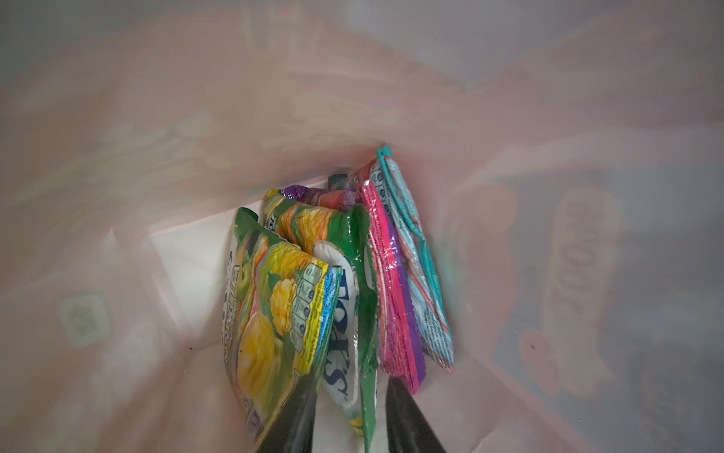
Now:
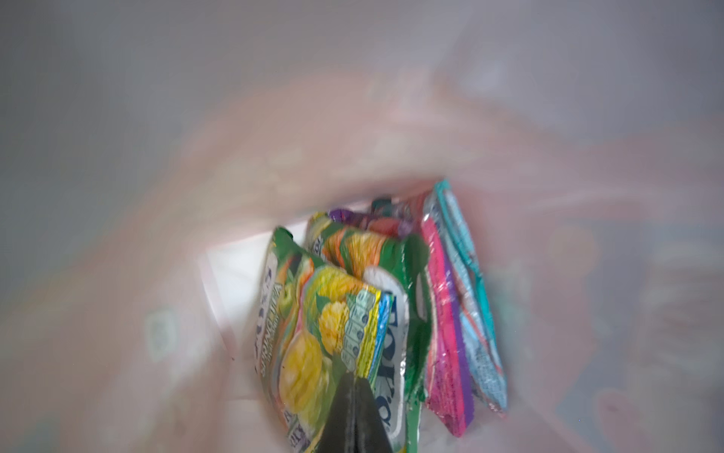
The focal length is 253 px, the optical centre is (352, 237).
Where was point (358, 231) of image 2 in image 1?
[309, 207]
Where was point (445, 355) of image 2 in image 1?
[395, 318]
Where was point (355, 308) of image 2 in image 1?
[302, 284]
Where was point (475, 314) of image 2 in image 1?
[422, 277]
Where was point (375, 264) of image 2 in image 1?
[323, 238]
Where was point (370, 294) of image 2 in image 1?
[317, 268]
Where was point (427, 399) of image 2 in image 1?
[381, 364]
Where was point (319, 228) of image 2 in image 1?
[273, 206]
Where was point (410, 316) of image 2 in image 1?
[360, 288]
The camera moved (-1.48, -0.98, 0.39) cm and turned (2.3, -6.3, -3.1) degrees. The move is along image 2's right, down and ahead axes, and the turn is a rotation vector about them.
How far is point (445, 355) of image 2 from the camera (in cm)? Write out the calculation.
In image 1: (395, 318)
Lens distortion: small, but non-square pixels can throw off triangulation
Depth by eye ≈ 14.8 cm
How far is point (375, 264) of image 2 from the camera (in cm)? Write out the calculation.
In image 1: (323, 238)
Lens distortion: small
With the camera's turn undone = (323, 238) rotated by (-2.3, 6.3, 3.1) degrees = (351, 247)
Shift in x = 351 - 375 = -24 px
Pixels from centre = 351 - 352 = -1 px
Depth = (focal length * move right - pixels from centre * move ahead) / shift = (253 * (-1.48) - (-1) * 0.39) / (-24) = (-374.44 - (-0.39)) / (-24) = -374.05 / (-24) = 15.6 cm
